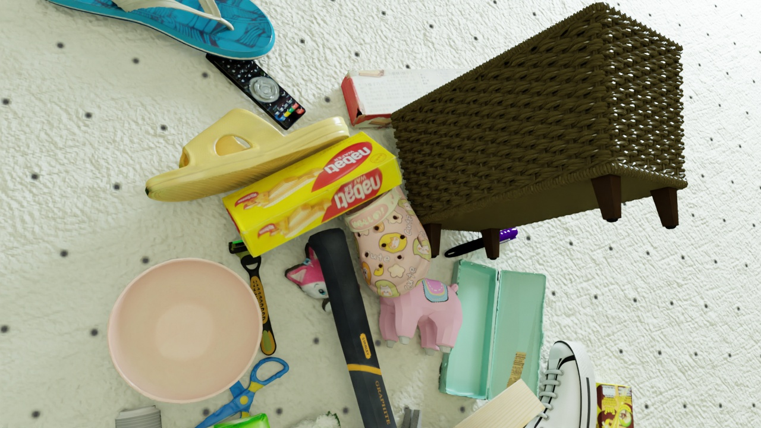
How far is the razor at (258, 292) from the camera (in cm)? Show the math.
Edge pixels: (237, 240), (274, 353)
True span parallel to the image plane ~ 14.4 cm
Span in the image = sqrt((274 - 237)**2 + (353 - 240)**2) = 119 px
Focal length ~ 550 px
Depth = focal length * true span / span in the image = 550 * 14.4 / 119 = 66.6 cm
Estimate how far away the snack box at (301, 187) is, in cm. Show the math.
Edge pixels: (237, 231), (392, 154)
True span parallel to the image plane ~ 20.9 cm
Span in the image = sqrt((392 - 237)**2 + (231 - 154)**2) = 173 px
Depth = focal length * true span / span in the image = 550 * 20.9 / 173 = 66.4 cm
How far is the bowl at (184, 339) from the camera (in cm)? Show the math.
Edge pixels: (107, 332), (262, 332)
True span parallel to the image plane ~ 16.8 cm
Span in the image = 262 - 107 = 155 px
Depth = focal length * true span / span in the image = 550 * 16.8 / 155 = 59.6 cm
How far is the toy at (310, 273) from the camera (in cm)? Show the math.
Edge pixels: (285, 272), (327, 310)
True span parallel to the image plane ~ 7.2 cm
Span in the image = sqrt((327 - 285)**2 + (310 - 272)**2) = 57 px
Depth = focal length * true span / span in the image = 550 * 7.2 / 57 = 69.5 cm
